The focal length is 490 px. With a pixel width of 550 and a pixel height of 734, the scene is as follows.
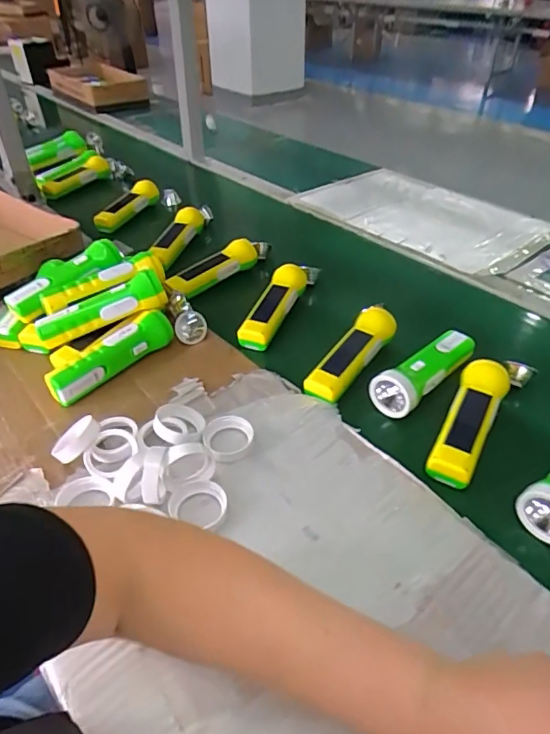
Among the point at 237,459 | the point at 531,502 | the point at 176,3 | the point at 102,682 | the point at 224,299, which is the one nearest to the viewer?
the point at 102,682

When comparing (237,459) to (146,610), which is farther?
(237,459)

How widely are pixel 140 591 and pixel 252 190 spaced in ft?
2.622

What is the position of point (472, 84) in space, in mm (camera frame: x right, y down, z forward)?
(885, -1266, 2201)

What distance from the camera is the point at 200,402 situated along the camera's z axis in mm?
555

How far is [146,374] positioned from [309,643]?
15.58 inches

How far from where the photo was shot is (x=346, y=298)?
27.54 inches

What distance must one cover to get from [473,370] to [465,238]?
0.307 meters

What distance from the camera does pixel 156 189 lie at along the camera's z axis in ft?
2.698

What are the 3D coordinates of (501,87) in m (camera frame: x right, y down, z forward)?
(0.980, -1.208, 2.122)

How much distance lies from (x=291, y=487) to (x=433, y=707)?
23.4 centimetres

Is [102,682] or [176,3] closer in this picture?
[102,682]

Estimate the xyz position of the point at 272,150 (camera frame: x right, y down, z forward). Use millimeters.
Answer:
(-5, -460, 1046)

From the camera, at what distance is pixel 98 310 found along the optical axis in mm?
570

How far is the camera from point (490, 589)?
1.293 ft

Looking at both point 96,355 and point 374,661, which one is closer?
point 374,661

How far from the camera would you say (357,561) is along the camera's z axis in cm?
42.0

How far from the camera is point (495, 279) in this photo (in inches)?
27.82

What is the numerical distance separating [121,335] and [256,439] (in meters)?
0.206

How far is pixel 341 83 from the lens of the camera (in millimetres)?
2191

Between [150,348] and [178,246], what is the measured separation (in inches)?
9.21

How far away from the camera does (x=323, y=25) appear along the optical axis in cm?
201.9

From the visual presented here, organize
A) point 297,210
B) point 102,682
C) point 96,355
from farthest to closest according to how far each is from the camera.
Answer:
1. point 297,210
2. point 96,355
3. point 102,682
